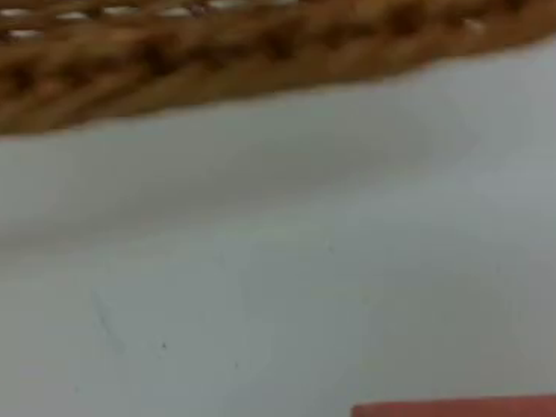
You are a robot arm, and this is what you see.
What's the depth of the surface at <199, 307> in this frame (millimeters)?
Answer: It's 416mm away.
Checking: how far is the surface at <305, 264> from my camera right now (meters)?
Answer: It's roughly 0.436m from the lens.
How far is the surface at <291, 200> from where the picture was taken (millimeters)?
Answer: Estimated at 445mm.
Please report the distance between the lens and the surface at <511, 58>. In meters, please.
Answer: 0.503m.
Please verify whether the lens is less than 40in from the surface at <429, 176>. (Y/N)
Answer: Y
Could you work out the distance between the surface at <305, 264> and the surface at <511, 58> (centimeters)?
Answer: Around 16.4cm, point to point.
